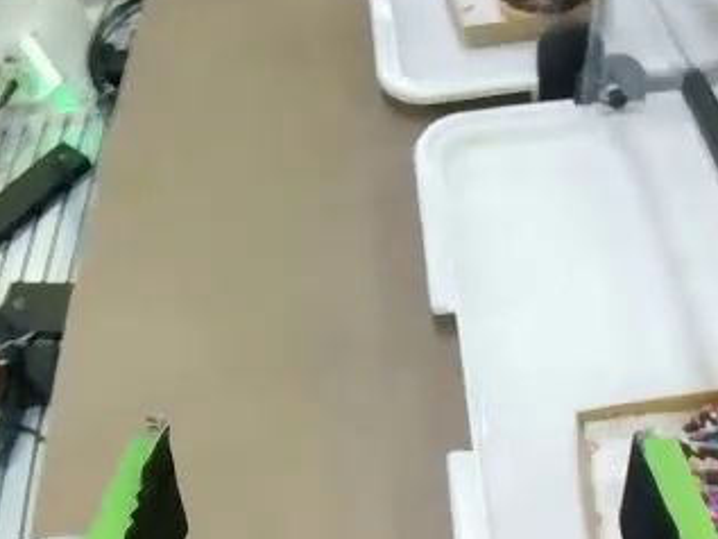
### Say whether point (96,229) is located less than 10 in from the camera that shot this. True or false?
false

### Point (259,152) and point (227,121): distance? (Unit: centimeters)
about 5.6 cm

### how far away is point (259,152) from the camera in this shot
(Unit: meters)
about 0.665 m

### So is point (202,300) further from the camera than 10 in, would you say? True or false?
true

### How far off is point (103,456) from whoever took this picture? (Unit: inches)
about 20.3 in

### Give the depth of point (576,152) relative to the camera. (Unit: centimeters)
about 60.0 cm

